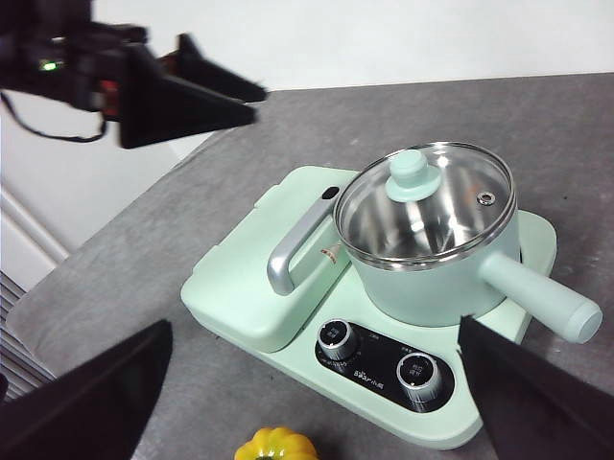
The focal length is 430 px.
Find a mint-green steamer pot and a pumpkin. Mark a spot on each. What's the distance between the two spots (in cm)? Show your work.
Mint-green steamer pot: pixel (446, 196), depth ≈ 37.8 cm
Pumpkin: pixel (280, 443), depth ≈ 36.9 cm
Difference across the image ≈ 25.5 cm
Depth difference = 37.8 - 36.9 = 0.9 cm
Total distance = sqrt(difference across the image^2 + depth difference^2) = sqrt(25.5^2 + 0.9^2) = 25.5 cm
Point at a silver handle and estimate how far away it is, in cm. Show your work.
Position in the image: (278, 268)
Edges: (273, 289), (315, 201)
Size in pixels = sqrt((315 - 273)^2 + (289 - 201)^2) = 98 px
Real size ≈ 10.6 cm
Depth = focal length * real size / size in pixels = 430 * 10.6 / 98 = 46.5 cm
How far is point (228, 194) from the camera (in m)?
0.814
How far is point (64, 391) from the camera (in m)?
0.083
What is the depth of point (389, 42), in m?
0.833
